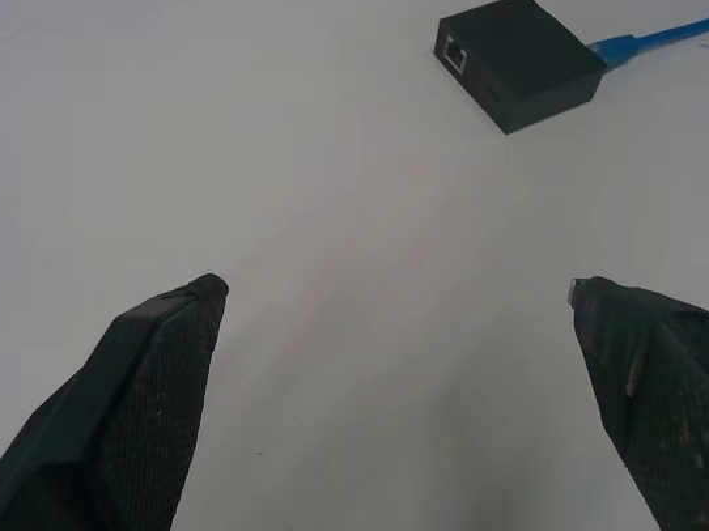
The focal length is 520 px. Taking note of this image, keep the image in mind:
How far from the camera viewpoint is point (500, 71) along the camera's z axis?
195 mm

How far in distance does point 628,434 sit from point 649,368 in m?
0.013

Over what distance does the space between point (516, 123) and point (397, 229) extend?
2.67 inches

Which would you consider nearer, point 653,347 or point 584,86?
point 653,347

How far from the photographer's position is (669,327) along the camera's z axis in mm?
71

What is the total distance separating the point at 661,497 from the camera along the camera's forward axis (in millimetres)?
73

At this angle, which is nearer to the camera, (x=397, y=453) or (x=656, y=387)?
(x=656, y=387)

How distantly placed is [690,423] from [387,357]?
3.69 inches

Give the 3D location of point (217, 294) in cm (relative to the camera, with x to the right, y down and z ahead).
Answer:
(-2.6, 0.6, 10.0)

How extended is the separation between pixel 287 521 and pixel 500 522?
0.050 meters

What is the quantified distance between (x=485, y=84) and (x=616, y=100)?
6.0 centimetres

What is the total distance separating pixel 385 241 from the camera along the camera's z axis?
0.584 ft

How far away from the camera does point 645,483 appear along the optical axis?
0.252ft

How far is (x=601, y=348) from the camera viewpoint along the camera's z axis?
0.290 feet

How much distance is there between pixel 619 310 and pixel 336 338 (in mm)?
90

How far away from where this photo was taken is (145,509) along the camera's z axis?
6.7cm

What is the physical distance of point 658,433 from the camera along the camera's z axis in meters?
0.073

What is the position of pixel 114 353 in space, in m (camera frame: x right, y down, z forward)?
(-0.032, 0.012, 0.068)

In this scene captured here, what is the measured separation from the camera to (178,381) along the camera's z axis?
0.255ft

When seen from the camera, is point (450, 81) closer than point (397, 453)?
No

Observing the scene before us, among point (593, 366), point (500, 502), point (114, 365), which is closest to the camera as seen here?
point (114, 365)

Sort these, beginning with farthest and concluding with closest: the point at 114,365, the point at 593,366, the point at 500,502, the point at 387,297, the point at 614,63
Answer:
the point at 614,63
the point at 387,297
the point at 500,502
the point at 593,366
the point at 114,365

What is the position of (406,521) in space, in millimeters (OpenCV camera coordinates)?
(13, 63, 129)
